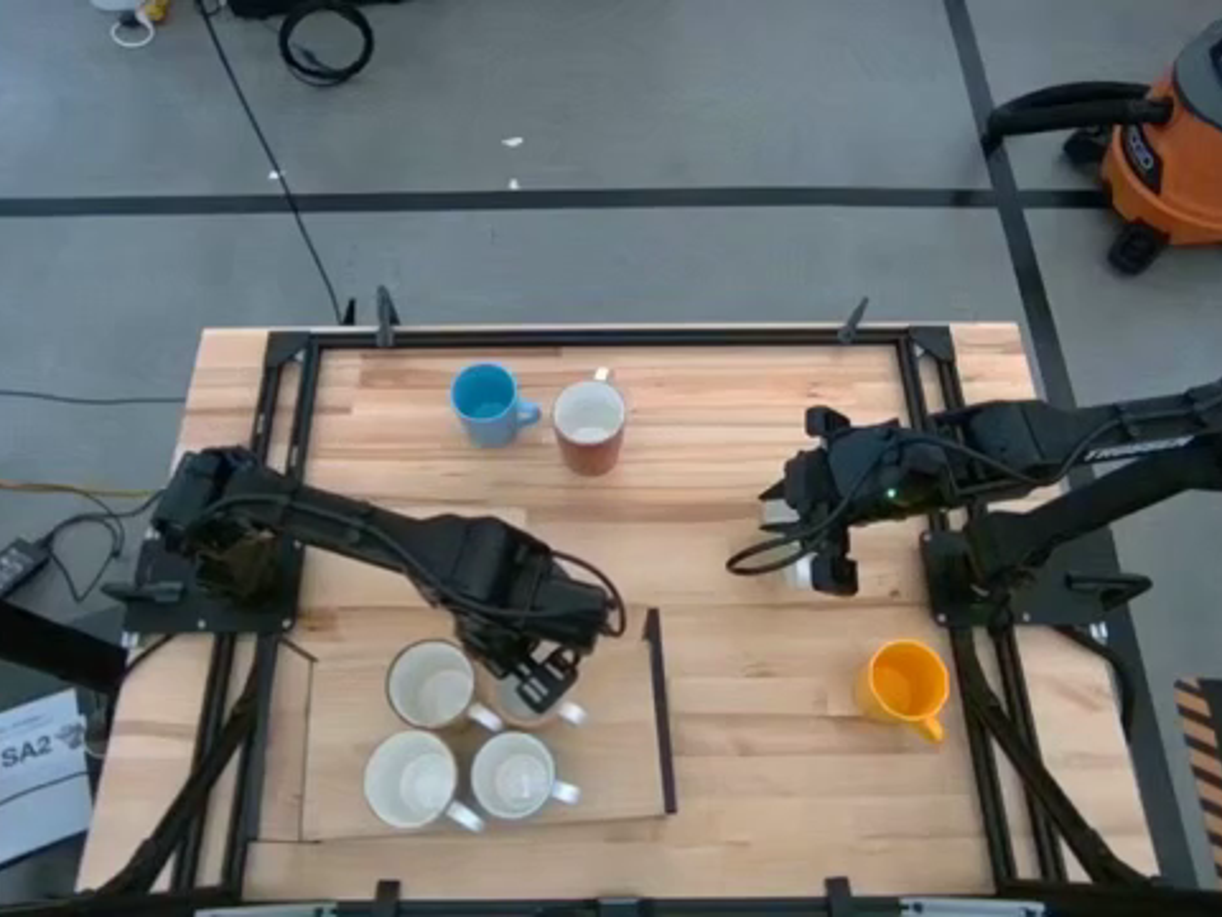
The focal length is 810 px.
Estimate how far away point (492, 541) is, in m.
0.634
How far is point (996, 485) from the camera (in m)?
0.646
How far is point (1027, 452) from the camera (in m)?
0.643
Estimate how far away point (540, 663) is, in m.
0.765
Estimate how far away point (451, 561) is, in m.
0.625
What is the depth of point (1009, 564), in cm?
88.7
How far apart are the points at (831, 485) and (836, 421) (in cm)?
9.4
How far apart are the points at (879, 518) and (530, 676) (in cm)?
35.3
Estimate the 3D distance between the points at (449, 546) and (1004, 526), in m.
0.618
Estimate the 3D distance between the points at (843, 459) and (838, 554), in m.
0.122
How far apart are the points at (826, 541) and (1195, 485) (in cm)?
33.6
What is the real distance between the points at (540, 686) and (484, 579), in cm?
17.9
